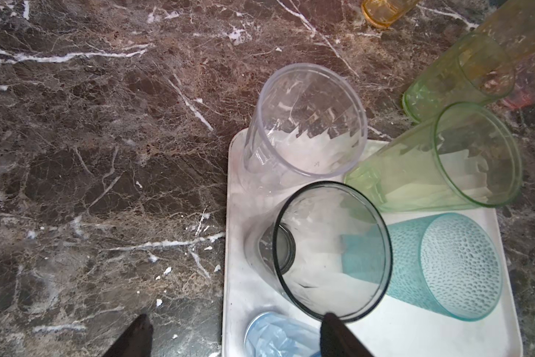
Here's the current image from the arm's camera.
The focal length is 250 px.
Which way to the tray at (430, 346) from the tool tip, left or right?
Right

Quick one: in the hand's frame, is the tray at (430, 346) up or down from the tool line, and how far, in cm?
21.2cm down

